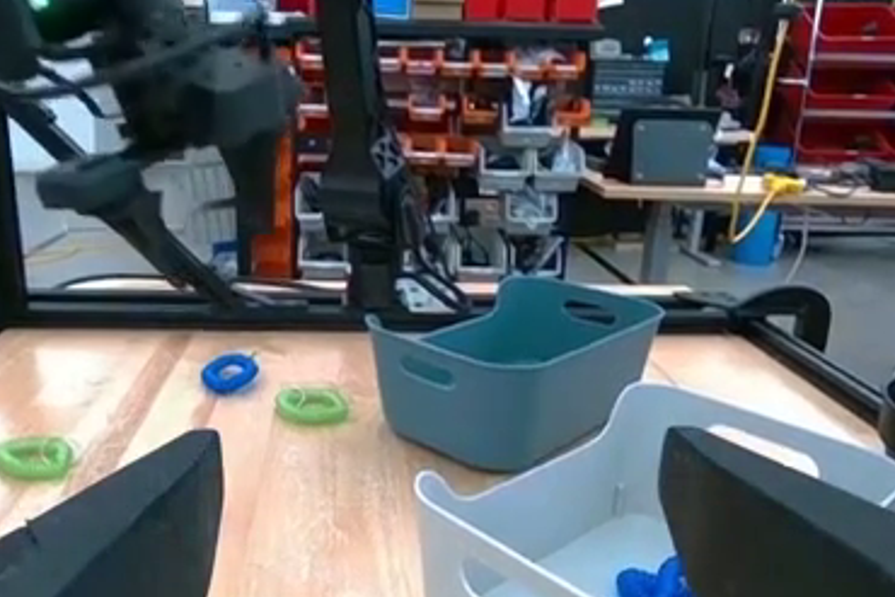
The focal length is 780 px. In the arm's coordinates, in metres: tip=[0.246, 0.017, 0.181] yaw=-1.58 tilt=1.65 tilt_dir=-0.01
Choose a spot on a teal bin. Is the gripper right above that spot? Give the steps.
Teal bin: pixel (499, 385)
Where the gripper would land: below the image
Gap right in the image ≈ 0.071 m
Gap up in the image ≈ 0.336 m
Image right, in the arm's axes = (cos(yaw), sin(yaw)) = (cos(-1.58), sin(-1.58)) = (-0.009, -1.000)
Image up, in the arm's axes = (-sin(yaw), cos(yaw)) = (1.000, -0.009)
Move = gap right × image right + gap up × image up = 0.071 × (-0.009, -1.000) + 0.336 × (1.000, -0.009) = (0.335, -0.074) m
Target = tip + move = (0.246, 0.017) + (0.335, -0.074) = (0.581, -0.057) m
Distance to move = √(0.335² + (-0.074)²) = 0.343 m
Lined up (within 0.02 m)? 0.343 ≥ 0.02, so no
